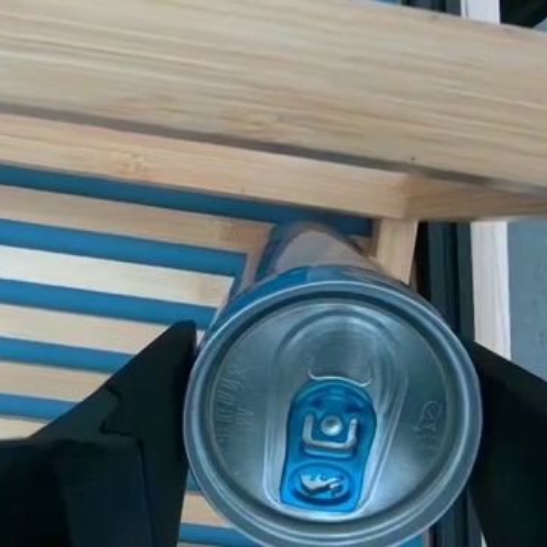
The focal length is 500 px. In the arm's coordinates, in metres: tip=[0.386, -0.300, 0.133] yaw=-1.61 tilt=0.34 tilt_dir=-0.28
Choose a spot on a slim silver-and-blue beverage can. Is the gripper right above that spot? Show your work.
Slim silver-and-blue beverage can: pixel (333, 403)
Where the gripper would land: (329, 359)
Error right in the image ≈ -0.003 m
Error up in the image ≈ -0.004 m
Image right, in the arm's axes = (cos(yaw), sin(yaw)) = (cos(-1.61), sin(-1.61)) = (-0.039, -0.999)
Image up, in the arm's axes = (-sin(yaw), cos(yaw)) = (0.999, -0.039)
Move = error right × image right + error up × image up = -0.003 × (-0.039, -0.999) + (-0.004) × (0.999, -0.039) = (-0.004, 0.003) m
New position = tip + move = (0.386, -0.300) + (-0.004, 0.003) = (0.382, -0.297) m
Distance to move = √((-0.004)² + 0.003²) = 0.005 m
Lined up (within 0.02 m)? 0.005 < 0.02, so yes
